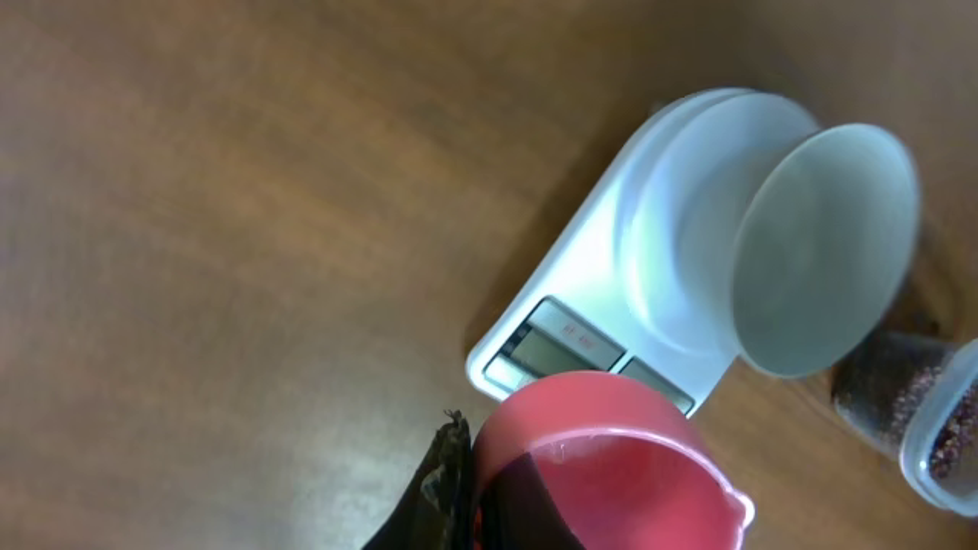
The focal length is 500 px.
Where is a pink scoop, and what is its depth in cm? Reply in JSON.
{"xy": [644, 495], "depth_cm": 9.8}
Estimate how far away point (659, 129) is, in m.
0.250
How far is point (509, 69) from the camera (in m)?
0.239
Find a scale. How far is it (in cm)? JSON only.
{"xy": [602, 313], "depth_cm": 26.8}
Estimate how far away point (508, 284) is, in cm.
26.9
